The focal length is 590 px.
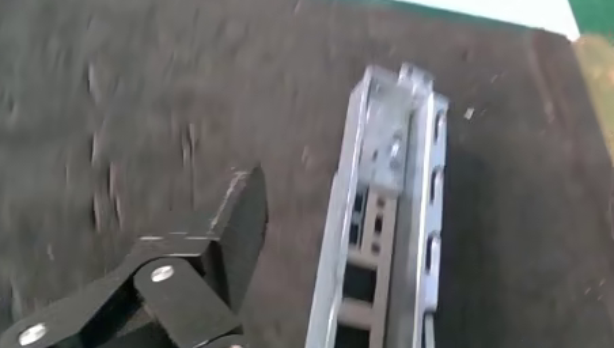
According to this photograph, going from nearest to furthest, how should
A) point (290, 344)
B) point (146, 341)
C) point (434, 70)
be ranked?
point (146, 341)
point (290, 344)
point (434, 70)

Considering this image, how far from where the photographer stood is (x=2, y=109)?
0.182 meters

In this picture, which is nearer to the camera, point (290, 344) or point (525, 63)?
point (290, 344)

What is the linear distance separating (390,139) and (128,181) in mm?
87

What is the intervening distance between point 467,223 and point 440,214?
2.4 cm

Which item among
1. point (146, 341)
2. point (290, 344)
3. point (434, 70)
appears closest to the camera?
point (146, 341)

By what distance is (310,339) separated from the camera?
0.182m

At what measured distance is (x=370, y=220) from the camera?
0.650 ft

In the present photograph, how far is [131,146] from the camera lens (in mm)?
190

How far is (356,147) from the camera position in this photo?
0.673ft

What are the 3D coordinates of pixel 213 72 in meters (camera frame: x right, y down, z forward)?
(-0.031, -0.035, 0.211)

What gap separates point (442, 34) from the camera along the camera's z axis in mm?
259

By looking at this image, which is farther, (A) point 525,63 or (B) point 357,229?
(A) point 525,63

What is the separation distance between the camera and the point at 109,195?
0.182 metres

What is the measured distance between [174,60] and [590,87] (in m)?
0.194

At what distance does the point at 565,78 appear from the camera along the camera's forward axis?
0.271 m

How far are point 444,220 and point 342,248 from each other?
49 mm

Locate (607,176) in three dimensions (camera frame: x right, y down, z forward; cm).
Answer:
(13.7, 0.1, 25.2)

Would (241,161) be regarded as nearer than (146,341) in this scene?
No

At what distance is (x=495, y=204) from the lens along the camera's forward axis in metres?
0.229

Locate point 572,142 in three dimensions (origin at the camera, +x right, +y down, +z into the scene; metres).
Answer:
(0.122, -0.014, 0.255)

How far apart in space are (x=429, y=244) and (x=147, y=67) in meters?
0.110

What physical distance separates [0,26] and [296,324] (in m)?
0.126
